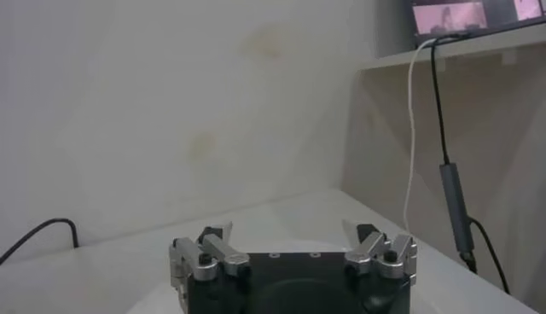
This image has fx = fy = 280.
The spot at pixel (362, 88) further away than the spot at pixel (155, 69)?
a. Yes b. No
a

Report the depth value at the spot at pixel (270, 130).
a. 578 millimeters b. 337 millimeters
a

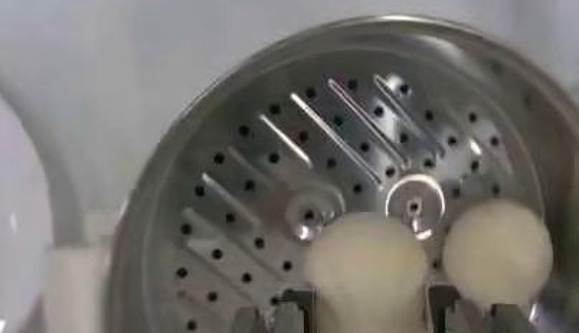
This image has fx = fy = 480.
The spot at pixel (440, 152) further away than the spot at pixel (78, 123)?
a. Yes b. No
b

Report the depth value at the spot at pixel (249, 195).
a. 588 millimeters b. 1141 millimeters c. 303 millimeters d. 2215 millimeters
c

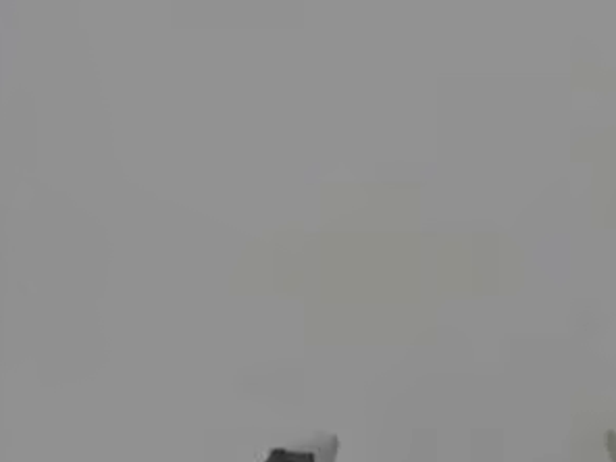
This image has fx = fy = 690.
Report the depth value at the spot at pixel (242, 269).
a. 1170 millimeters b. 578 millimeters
b

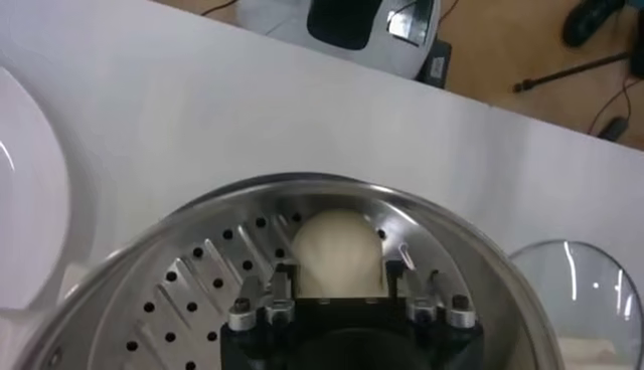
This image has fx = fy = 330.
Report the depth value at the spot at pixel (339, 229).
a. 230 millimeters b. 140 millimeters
a

